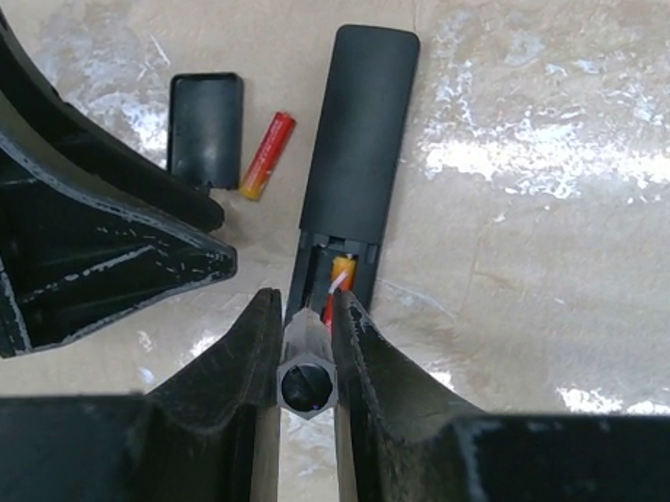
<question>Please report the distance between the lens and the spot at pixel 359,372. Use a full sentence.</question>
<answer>The spot at pixel 359,372 sits 9.4 cm from the camera.</answer>
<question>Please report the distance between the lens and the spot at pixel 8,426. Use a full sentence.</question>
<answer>The spot at pixel 8,426 sits 3.3 cm from the camera.</answer>
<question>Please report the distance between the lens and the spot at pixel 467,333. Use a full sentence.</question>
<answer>The spot at pixel 467,333 sits 25.5 cm from the camera.</answer>
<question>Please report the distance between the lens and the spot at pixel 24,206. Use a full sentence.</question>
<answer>The spot at pixel 24,206 sits 16.9 cm from the camera.</answer>
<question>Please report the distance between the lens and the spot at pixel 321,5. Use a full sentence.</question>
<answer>The spot at pixel 321,5 sits 26.9 cm from the camera.</answer>
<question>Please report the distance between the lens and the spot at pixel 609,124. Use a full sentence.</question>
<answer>The spot at pixel 609,124 sits 23.8 cm from the camera.</answer>
